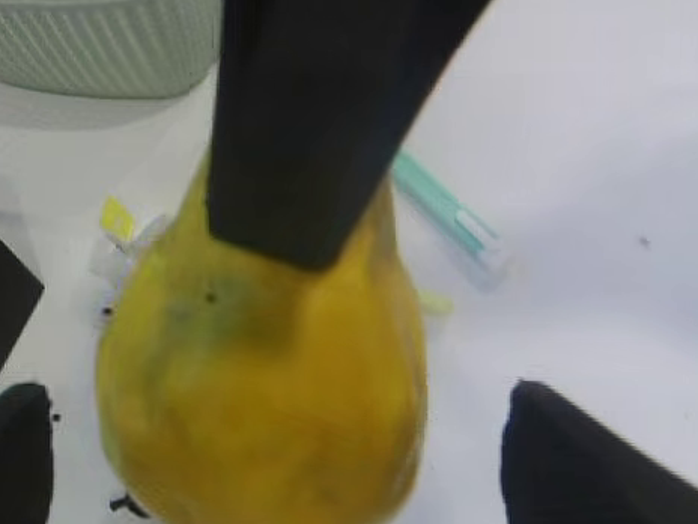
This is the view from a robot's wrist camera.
Distance of the basket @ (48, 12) from the gripper fingertips?
A: 71.9cm
B: 35.7cm
Answer:
B
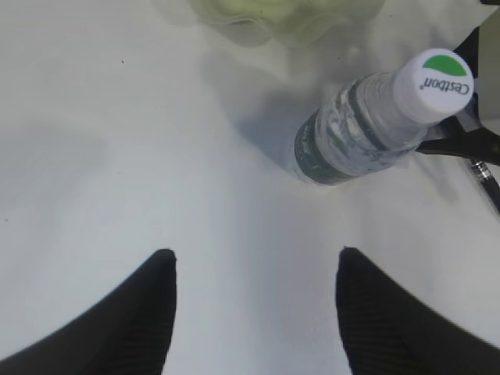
Distance of the bottle @ (380, 116) from the gripper fingertips?
A: 59.2cm
B: 12.4cm
C: 129.3cm
D: 27.1cm
Answer:
B
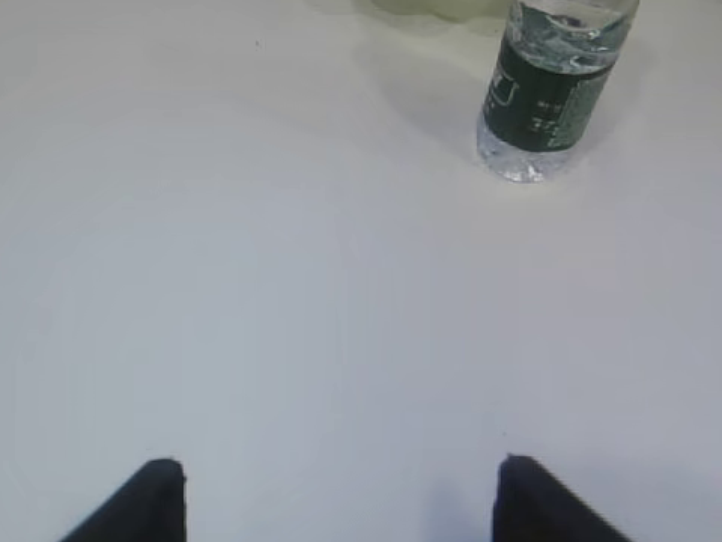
Distance of the bottle @ (569, 24) from the gripper fingertips?
A: 30.1cm
B: 18.3cm
C: 11.1cm
Answer:
A
